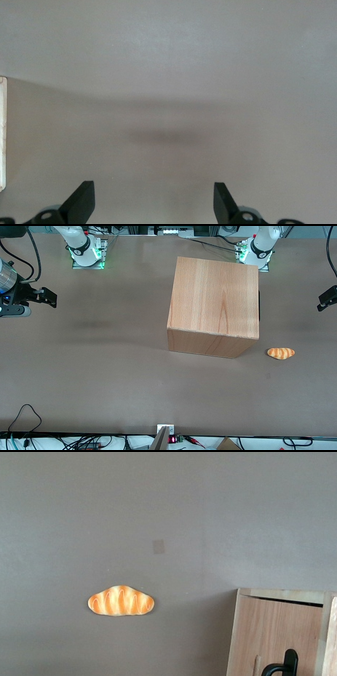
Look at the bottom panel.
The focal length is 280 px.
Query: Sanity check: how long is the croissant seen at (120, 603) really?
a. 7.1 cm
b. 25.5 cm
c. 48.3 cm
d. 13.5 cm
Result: d. 13.5 cm
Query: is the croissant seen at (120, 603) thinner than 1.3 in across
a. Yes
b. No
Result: b. No
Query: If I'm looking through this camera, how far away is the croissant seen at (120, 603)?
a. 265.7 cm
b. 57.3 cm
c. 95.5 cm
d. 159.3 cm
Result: b. 57.3 cm
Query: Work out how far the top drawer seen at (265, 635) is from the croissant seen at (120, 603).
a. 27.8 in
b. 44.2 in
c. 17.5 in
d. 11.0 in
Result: d. 11.0 in
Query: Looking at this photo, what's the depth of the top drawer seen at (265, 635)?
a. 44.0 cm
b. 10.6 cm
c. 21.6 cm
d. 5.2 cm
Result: a. 44.0 cm
